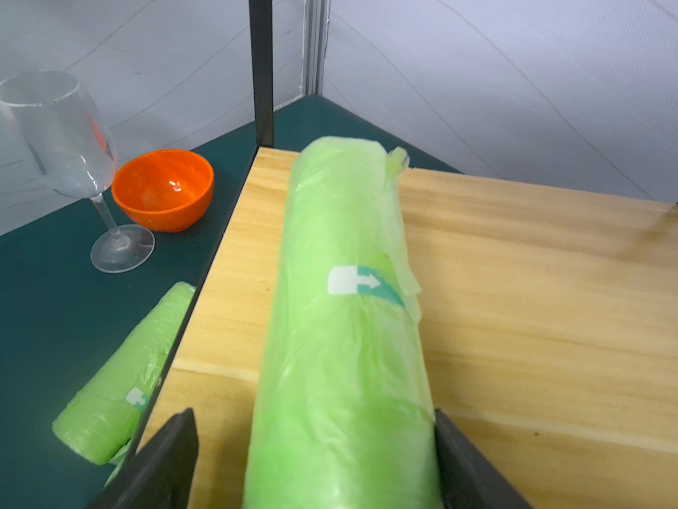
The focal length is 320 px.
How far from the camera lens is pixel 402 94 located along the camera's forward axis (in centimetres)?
58.2

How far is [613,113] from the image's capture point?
43.2cm

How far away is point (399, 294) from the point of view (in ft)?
0.33

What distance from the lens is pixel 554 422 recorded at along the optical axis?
0.14m

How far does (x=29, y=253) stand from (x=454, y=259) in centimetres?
45.0

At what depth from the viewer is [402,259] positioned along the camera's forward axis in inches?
4.53

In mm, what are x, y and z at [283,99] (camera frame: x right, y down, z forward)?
(-113, -285, 619)

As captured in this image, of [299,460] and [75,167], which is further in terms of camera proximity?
[75,167]

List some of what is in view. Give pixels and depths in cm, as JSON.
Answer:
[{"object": "lime green roll", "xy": [341, 328], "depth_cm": 8.6}]

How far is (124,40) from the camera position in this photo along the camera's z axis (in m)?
0.38

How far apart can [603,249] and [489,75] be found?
37.7 cm

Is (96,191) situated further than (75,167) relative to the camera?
Yes

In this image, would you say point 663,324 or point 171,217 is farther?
point 171,217

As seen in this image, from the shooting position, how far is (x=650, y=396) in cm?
15.1

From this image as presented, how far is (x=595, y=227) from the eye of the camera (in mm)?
222

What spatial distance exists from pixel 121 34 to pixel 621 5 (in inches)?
22.79

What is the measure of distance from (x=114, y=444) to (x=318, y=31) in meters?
0.63

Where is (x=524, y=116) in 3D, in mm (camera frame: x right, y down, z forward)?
(259, -183, 491)
